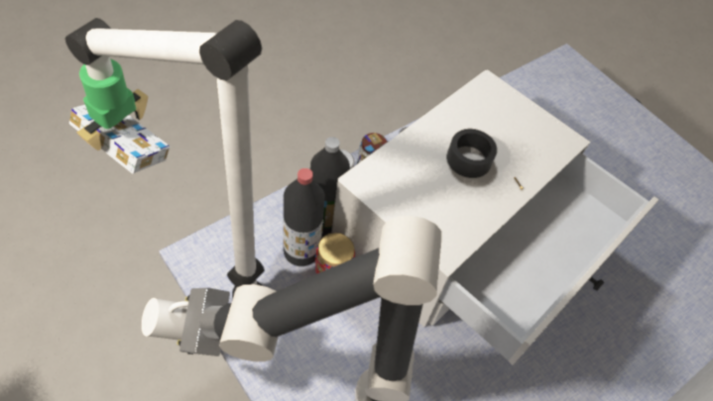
### Distance of the surface at 218,267 from the lens?
A) 1.46 meters B) 6.03 meters C) 2.34 meters D) 3.76 meters
A

### Find the distance between the jar seen at 333,251 and the camera.
A) 1.40 meters B) 6.06 meters C) 3.72 meters D) 2.28 meters
A

### Which would the camera see as farther away: the surface at 363,257 or the bottle seen at 302,219?
A) the surface at 363,257 B) the bottle seen at 302,219
B

### What is the depth value of the box seen at 126,142?
A) 1.19 meters B) 0.83 meters
A

### How far is the surface at 133,239 from me, looking through this camera?
A) 1.07 meters B) 2.37 meters C) 1.59 meters D) 0.72 meters
B

### What depth would a depth sensor at the camera report for the surface at 303,260?
A) 1.46 meters B) 3.09 meters
A

